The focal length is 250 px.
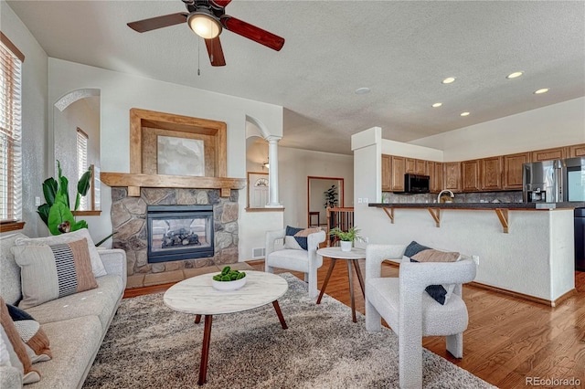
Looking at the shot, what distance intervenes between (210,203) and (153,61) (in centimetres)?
205

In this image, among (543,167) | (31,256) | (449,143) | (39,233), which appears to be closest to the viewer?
(31,256)

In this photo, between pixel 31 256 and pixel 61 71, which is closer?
pixel 31 256

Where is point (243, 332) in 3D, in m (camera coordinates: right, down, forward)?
(-0.39, 1.11, 1.99)

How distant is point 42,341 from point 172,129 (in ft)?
11.1

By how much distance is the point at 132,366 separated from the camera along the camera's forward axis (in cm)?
158

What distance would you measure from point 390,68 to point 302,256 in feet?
8.63

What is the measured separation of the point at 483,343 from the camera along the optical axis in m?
1.86

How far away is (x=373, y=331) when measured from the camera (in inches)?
79.0

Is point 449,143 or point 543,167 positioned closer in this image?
point 543,167

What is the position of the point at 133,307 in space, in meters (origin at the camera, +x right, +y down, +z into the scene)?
(-1.58, 1.13, 2.48)

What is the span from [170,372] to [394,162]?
16.8ft

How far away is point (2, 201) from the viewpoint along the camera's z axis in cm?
213

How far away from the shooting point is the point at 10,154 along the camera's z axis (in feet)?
7.54

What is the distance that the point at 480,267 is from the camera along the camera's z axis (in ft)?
10.1

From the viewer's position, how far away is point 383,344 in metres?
1.82

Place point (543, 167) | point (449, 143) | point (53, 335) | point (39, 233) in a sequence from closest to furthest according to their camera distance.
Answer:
1. point (53, 335)
2. point (39, 233)
3. point (543, 167)
4. point (449, 143)

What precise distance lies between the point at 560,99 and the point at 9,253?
23.2ft

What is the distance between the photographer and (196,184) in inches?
148

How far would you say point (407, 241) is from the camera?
4.00 meters

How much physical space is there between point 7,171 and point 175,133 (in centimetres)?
204

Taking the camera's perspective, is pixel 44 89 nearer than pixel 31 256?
No

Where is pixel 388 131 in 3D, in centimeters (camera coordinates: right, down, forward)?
(240, -156, 617)
